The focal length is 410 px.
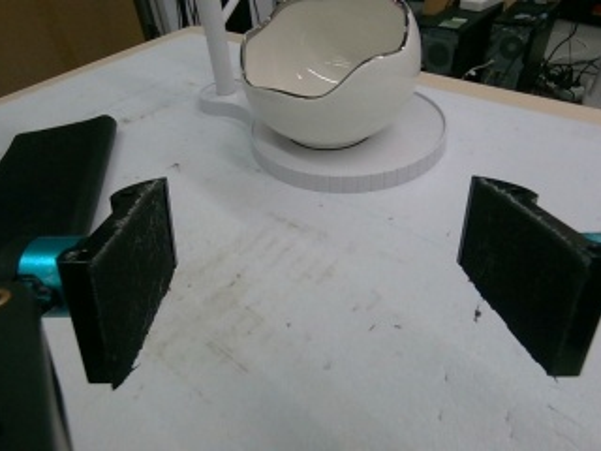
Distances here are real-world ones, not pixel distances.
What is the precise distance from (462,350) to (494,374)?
0.66 inches

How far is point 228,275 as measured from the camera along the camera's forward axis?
24.9 centimetres

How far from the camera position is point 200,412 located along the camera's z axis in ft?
0.61

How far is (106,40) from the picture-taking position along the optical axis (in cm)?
162.9

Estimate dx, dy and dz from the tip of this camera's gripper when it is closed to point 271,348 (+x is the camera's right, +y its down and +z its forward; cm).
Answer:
(-2.0, 5.5, 9.7)

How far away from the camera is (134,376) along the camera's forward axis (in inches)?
8.01

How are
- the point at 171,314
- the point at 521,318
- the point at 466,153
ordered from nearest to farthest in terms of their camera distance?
the point at 521,318 → the point at 171,314 → the point at 466,153

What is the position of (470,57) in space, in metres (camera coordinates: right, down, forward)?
(0.618, -0.613, 1.503)

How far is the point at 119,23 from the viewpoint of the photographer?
5.293 ft

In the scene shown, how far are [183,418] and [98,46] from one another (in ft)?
6.02

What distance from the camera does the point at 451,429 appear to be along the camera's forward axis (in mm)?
174

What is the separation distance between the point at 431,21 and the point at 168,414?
1.60 m

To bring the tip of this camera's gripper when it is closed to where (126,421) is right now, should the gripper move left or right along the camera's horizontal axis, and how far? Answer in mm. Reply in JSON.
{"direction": "left", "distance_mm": 86}

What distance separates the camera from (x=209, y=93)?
1.396 ft

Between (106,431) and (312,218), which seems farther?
(312,218)

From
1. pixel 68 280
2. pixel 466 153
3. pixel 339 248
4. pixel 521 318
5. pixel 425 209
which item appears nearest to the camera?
pixel 68 280

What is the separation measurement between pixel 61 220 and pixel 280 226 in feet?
0.50

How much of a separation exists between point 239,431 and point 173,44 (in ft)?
1.88

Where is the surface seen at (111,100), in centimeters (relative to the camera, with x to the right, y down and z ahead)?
(-22.0, -14.5, 46.4)

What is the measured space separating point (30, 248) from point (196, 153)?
291 millimetres

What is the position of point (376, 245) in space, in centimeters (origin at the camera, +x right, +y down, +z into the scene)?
(4.8, 1.2, 25.9)

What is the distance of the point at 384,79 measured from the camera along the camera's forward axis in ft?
0.87

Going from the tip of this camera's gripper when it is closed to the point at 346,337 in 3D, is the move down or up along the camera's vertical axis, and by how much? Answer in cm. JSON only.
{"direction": "down", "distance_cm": 4.9}

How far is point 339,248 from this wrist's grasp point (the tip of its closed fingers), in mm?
148

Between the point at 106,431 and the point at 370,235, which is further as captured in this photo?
the point at 370,235

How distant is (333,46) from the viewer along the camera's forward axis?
0.35 meters

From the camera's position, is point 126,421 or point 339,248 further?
point 339,248
